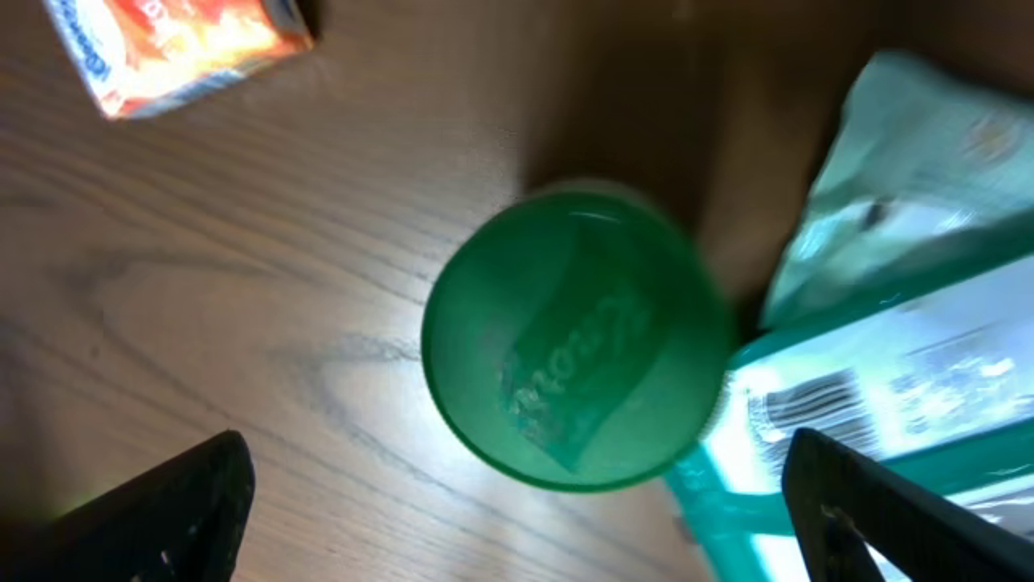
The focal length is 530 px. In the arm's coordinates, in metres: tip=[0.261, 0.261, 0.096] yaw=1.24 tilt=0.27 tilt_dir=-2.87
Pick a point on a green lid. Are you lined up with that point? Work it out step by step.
Green lid: at (579, 346)
Going straight down, the gripper lands at: (526, 427)
Offset right in the image ≈ 0.012 m
Offset up in the image ≈ 0.019 m
Image right, in the arm's axes = (cos(yaw), sin(yaw)) = (cos(1.24), sin(1.24)) = (0.325, 0.946)
Image up, in the arm's axes = (-sin(yaw), cos(yaw)) = (-0.946, 0.325)
Move = offset right × image right + offset up × image up = 0.012 × (0.325, 0.946) + 0.019 × (-0.946, 0.325) = (-0.014, 0.018) m
Target = tip + move = (0.261, 0.261) + (-0.014, 0.018) = (0.247, 0.279) m
Length of the move = √((-0.014)² + 0.018²) = 0.023 m
Lined up (within 0.02 m)? 0.023 ≥ 0.02, so no
